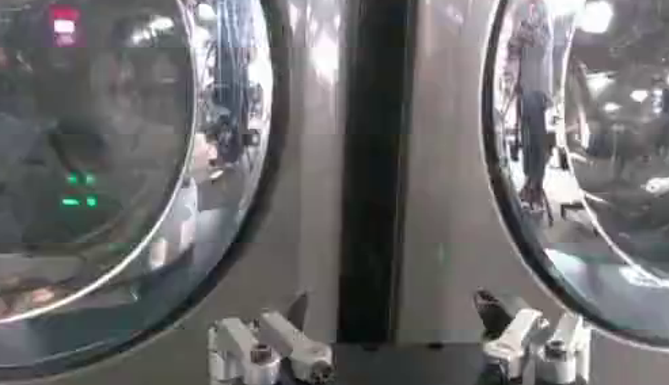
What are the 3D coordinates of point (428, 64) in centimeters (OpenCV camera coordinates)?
(9.8, -13.2, 46.0)

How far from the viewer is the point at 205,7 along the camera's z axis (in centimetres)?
42.2

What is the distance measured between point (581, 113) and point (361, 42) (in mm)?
270

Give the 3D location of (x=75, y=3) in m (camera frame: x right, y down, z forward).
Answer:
(-0.241, -0.176, 0.441)

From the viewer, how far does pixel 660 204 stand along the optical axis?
520mm

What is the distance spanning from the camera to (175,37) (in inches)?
17.44

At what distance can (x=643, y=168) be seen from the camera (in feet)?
1.690

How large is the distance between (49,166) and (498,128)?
459 mm

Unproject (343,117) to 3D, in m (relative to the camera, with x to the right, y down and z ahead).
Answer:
(0.011, -0.082, 0.491)

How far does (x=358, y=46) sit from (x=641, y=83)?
0.338m

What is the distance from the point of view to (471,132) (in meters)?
0.470

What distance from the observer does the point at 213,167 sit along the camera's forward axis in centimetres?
45.8

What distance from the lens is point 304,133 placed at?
0.480m

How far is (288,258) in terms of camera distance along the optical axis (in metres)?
0.506

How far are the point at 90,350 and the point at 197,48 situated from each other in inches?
12.68

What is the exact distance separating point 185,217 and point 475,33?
34.8cm

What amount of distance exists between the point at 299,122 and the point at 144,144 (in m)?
0.154

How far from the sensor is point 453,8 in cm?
44.8
